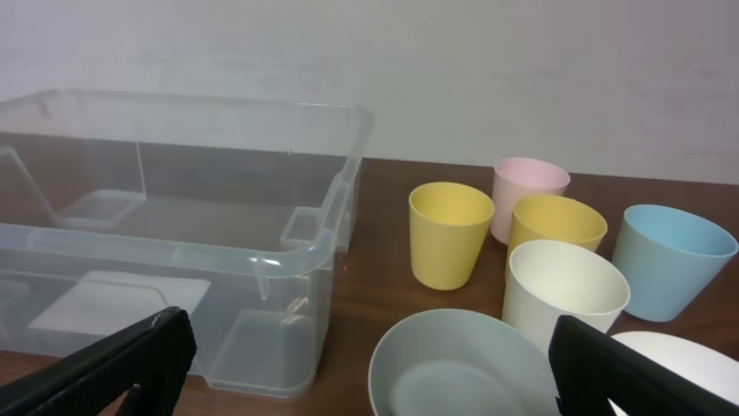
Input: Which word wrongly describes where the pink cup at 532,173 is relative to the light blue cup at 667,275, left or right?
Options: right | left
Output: right
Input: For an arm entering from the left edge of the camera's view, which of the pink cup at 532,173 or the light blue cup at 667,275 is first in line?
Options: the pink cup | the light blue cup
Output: the pink cup
